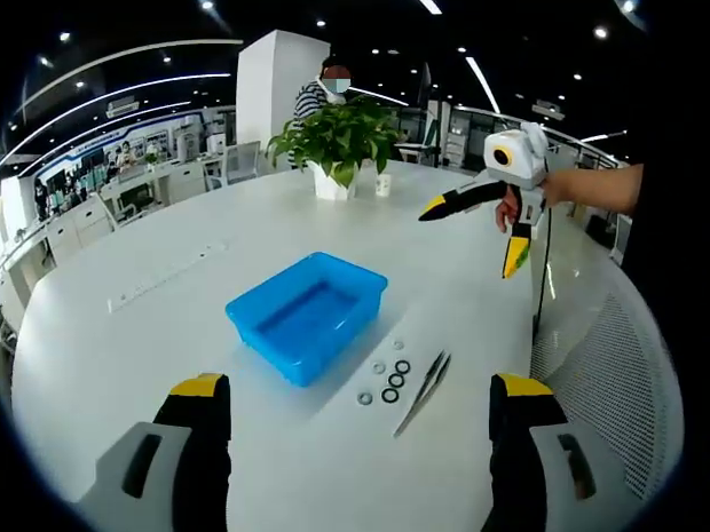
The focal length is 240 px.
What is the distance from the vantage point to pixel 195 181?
81.98 inches

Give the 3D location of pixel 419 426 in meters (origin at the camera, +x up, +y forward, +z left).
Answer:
(-0.151, 0.186, -0.061)

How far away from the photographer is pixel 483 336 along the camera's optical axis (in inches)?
11.16

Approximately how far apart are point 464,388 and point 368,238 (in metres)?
0.37

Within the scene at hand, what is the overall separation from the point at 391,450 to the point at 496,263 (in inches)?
16.88

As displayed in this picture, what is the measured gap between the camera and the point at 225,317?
297 millimetres

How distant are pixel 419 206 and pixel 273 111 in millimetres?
2887

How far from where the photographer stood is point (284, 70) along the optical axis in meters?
2.35

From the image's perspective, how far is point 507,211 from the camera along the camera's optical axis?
11.54 inches

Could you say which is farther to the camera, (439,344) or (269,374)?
(439,344)

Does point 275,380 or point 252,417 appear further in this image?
point 275,380

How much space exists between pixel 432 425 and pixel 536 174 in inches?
11.95

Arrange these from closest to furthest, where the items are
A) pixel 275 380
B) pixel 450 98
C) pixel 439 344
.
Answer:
pixel 275 380 → pixel 439 344 → pixel 450 98

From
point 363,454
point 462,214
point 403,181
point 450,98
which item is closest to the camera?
point 363,454

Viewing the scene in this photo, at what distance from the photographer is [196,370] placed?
0.22m

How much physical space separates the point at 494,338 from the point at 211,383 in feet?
1.06

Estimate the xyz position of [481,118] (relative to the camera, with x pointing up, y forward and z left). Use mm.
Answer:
(3603, 4474, -3046)

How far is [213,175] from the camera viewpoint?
2210 mm

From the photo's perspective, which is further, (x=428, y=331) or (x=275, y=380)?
(x=428, y=331)

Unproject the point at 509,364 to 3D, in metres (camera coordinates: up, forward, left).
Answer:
(-0.123, 0.241, -0.193)

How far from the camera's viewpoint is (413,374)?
0.784ft

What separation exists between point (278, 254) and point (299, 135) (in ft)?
1.33

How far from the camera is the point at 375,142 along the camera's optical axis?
597 millimetres
